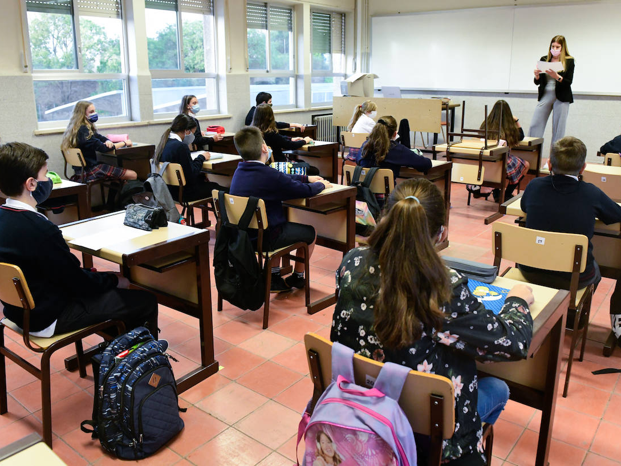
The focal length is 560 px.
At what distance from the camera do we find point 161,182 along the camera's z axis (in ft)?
13.9

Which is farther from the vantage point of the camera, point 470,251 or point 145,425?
point 470,251

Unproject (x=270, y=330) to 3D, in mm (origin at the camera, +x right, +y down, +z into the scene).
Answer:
(-231, 566, 3230)

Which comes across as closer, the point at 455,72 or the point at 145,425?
the point at 145,425

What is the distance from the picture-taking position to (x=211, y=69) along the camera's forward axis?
7526 millimetres

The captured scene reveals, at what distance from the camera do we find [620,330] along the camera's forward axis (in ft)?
9.45

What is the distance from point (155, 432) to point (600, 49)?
25.7 feet

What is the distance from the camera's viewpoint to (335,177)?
20.4 ft

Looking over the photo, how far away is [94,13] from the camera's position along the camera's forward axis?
6.11 metres

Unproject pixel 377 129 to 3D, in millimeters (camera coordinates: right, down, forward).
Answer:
(515, -801, 4279)

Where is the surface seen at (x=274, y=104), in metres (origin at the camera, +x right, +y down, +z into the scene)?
(-0.56, -1.99, 8.62)

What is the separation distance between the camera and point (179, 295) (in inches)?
109

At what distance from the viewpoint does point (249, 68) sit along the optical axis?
808 cm

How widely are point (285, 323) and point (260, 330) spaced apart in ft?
0.54

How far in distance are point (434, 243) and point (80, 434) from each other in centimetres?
172

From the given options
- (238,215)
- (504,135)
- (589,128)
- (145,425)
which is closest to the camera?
(145,425)

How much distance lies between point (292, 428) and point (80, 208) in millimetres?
2579

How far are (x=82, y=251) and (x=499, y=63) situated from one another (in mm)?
7688

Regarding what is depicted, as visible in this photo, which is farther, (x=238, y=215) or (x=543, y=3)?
(x=543, y=3)

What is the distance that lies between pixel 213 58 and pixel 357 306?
670cm

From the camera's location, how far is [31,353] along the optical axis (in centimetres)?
296

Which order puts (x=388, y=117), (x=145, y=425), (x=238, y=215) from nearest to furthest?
(x=145, y=425) → (x=238, y=215) → (x=388, y=117)

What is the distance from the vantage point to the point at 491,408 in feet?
5.51
